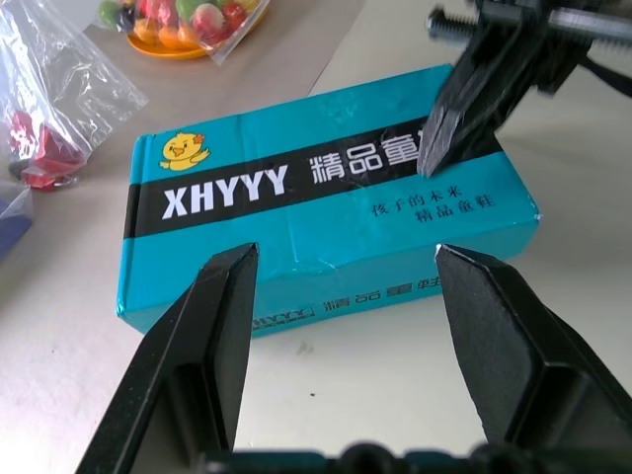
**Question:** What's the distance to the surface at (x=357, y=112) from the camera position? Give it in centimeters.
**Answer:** 23.4 cm.

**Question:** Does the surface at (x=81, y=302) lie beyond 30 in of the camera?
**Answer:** No.

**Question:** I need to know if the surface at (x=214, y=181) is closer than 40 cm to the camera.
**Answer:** Yes.

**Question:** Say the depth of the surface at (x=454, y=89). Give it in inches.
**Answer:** 7.2 in.

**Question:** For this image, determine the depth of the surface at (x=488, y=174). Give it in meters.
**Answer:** 0.195 m.

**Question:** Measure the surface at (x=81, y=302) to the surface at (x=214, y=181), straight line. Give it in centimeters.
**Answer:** 17.7 cm.

